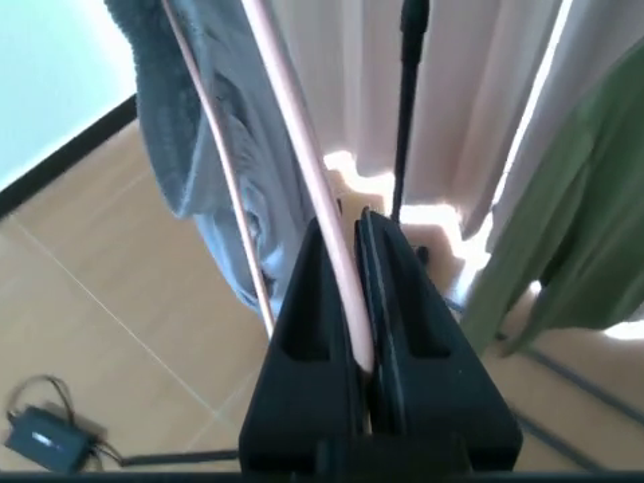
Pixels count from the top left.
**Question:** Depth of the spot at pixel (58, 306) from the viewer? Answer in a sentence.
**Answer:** The z-distance from the camera to the spot at pixel (58, 306) is 1346 mm.

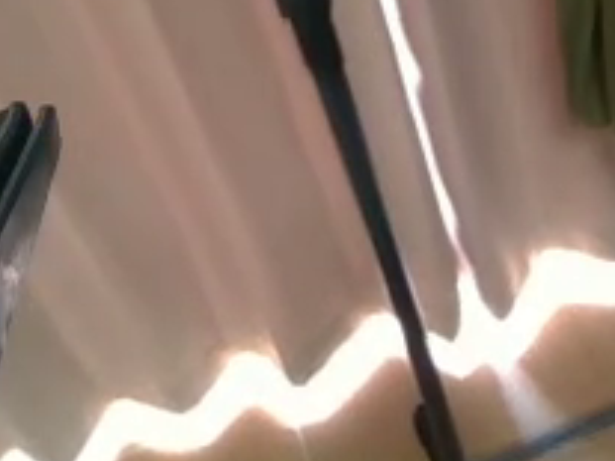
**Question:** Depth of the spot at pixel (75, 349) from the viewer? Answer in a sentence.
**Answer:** The z-distance from the camera to the spot at pixel (75, 349) is 1125 mm.

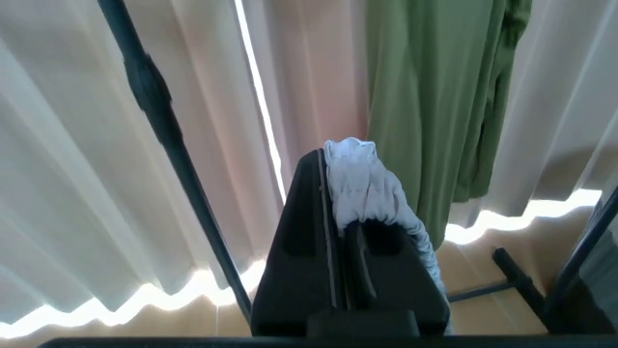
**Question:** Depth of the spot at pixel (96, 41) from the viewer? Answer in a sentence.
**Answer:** The z-distance from the camera to the spot at pixel (96, 41) is 535 mm.

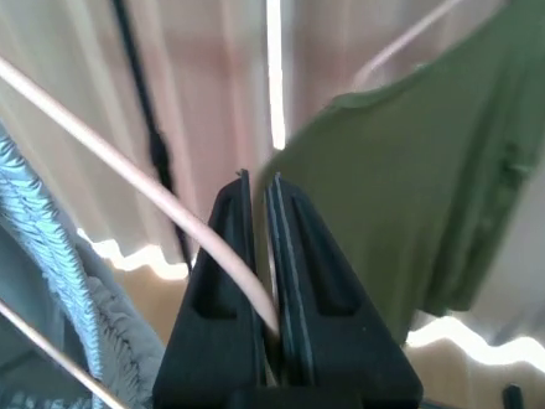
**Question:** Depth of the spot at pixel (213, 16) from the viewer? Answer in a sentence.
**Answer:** The z-distance from the camera to the spot at pixel (213, 16) is 603 mm.

